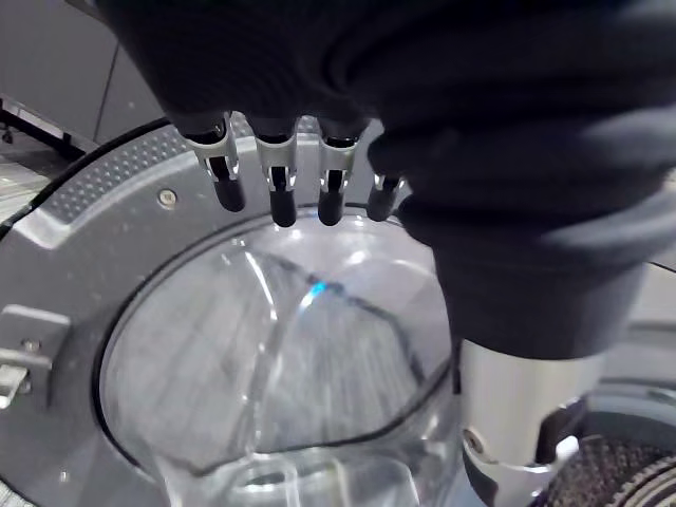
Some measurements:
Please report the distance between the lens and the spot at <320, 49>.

Approximately 54 millimeters.

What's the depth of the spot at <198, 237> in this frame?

Approximately 236 millimeters.

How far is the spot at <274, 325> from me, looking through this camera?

Approximately 267 millimeters.

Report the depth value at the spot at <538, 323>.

Approximately 61 millimeters.

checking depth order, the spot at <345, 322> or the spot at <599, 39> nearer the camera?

The spot at <599, 39>.

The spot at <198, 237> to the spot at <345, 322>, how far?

Approximately 131 millimeters.

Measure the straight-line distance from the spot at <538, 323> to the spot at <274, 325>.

Approximately 232 millimeters.

